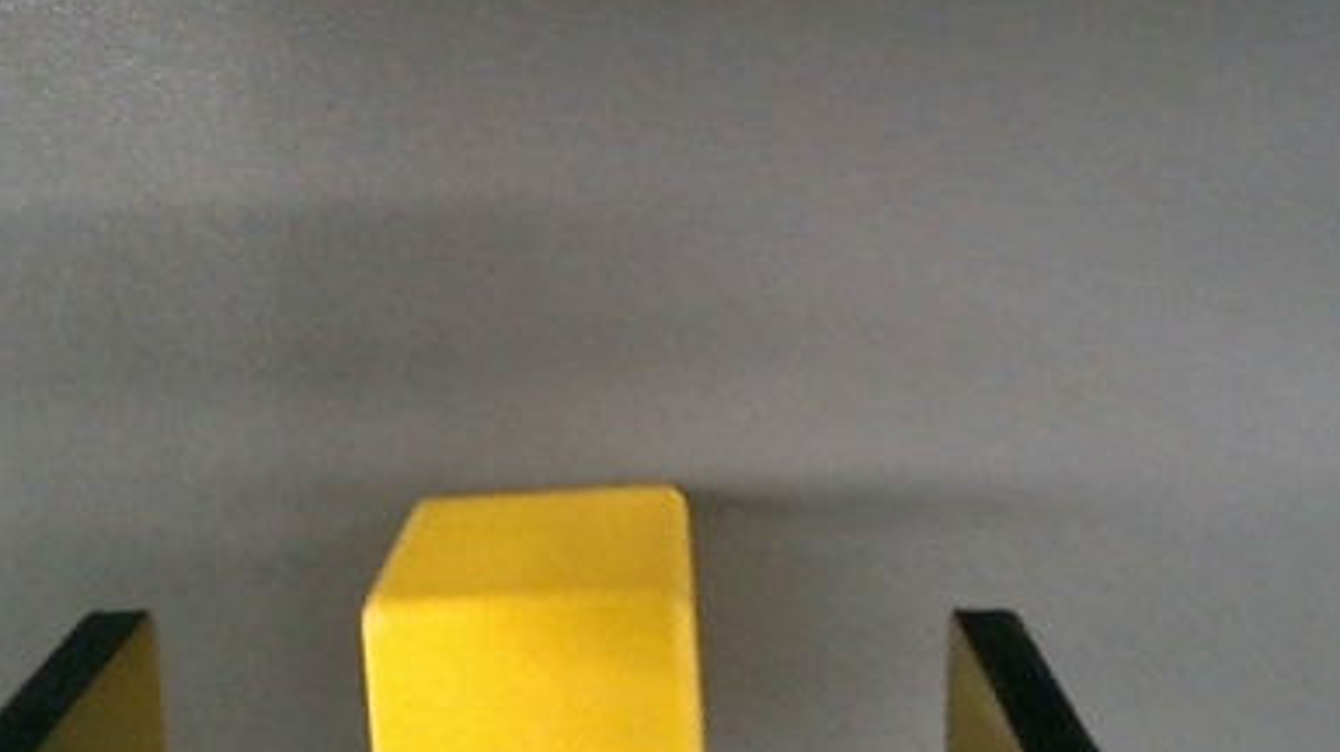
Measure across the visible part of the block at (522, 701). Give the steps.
Physical size ≈ 4.9 cm
Edge pixels: (367, 710), (700, 691)
Apparent size = √((700 − 367)² + (710 − 691)²) = 334 px
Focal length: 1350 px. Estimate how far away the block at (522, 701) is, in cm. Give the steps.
Depth = focal length × physical size / apparent size = 1350 × 4.9 / 334 = 19.8 cm
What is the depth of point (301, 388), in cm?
24.1
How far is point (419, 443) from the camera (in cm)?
24.2
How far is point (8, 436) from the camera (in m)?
0.243
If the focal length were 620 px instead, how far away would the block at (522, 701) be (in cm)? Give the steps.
Depth = focal length × physical size / apparent size = 620 × 4.9 / 334 = 9.1 cm
